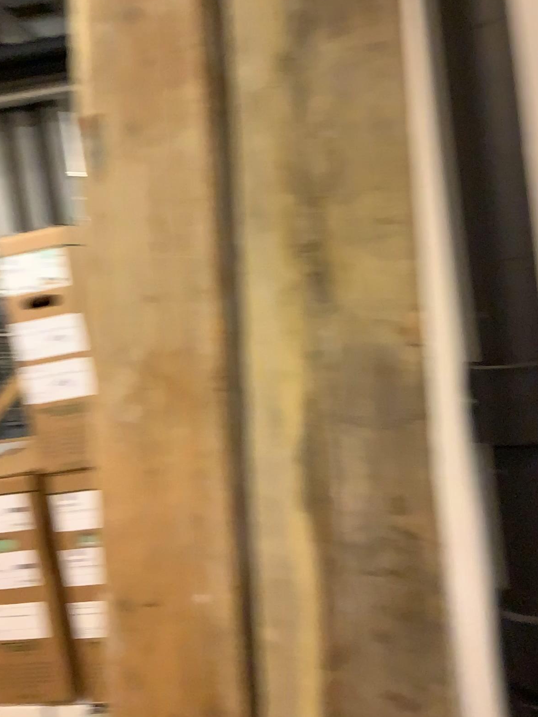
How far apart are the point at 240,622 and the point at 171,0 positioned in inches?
38.7

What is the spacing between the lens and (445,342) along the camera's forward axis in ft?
3.51

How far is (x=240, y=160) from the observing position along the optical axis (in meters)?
1.09

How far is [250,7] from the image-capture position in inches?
42.4

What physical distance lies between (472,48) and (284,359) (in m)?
0.83

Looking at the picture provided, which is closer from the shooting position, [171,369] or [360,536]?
[360,536]

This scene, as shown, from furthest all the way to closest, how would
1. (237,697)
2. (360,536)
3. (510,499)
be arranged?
(510,499), (237,697), (360,536)

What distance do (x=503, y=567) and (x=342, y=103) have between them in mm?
964

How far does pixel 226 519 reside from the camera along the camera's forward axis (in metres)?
1.12

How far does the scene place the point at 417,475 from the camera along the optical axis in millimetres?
1010

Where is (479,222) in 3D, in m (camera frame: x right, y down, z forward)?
(0.36, -0.23, 1.23)

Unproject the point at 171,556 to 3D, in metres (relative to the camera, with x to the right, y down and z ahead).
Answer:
(-0.16, 0.32, 1.20)

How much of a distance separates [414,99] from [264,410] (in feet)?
1.62

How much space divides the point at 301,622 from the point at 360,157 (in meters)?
0.67

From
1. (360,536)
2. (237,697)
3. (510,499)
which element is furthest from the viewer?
(510,499)

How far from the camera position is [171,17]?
1155 millimetres

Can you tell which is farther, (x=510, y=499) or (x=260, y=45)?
(x=510, y=499)

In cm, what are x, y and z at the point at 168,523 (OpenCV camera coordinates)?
(-16, 27, 120)

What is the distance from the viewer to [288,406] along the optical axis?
1.07 metres

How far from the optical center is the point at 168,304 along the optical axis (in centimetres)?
119

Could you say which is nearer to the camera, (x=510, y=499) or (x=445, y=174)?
(x=445, y=174)

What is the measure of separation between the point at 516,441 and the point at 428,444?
42 cm

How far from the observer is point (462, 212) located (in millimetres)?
1217
